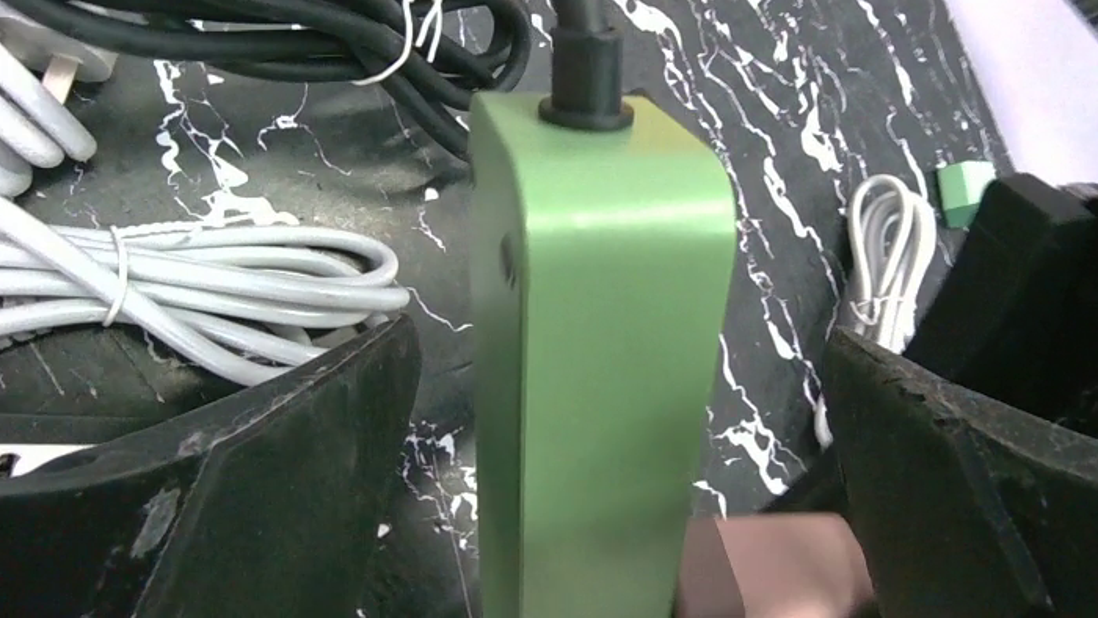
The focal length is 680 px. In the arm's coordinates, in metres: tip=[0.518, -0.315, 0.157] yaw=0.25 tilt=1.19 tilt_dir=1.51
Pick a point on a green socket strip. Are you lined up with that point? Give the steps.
Green socket strip: at (601, 209)
Going straight down, the gripper lands at: (400, 353)
Gap right in the picture ≈ -0.047 m (measured in the arm's xy plane; from this camera angle, the point appears right of the landing spot)
Gap up in the picture ≈ 0.006 m
Picture right, in the arm's axes = (cos(yaw), sin(yaw)) = (cos(0.25), sin(0.25)) = (0.969, 0.247)
Picture up, in the arm's axes = (-sin(yaw), cos(yaw)) = (-0.247, 0.969)
Move = gap right · picture right + gap up · picture up = -0.047 · (0.969, 0.247) + 0.006 · (-0.247, 0.969) = (-0.047, -0.006) m
Goal = tip + move = (0.518, -0.315) + (-0.047, -0.006) = (0.471, -0.321) m
Distance to move = √((-0.047)² + (-0.006)²) = 0.047 m
Lined up (within 0.02 m)? 0.047 ≥ 0.02, so no
